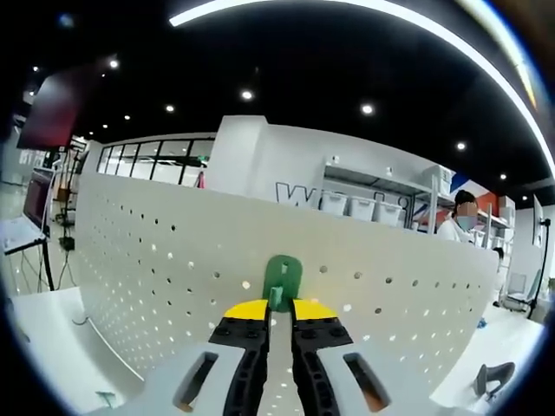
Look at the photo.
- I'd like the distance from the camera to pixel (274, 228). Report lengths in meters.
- 0.128 metres
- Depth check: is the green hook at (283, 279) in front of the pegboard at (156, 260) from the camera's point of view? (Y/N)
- Y
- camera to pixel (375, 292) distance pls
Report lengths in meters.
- 0.113 metres
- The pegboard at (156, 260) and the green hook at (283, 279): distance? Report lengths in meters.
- 0.126 metres
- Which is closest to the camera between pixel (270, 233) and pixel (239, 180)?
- pixel (270, 233)
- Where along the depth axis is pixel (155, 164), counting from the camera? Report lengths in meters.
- 3.635 metres
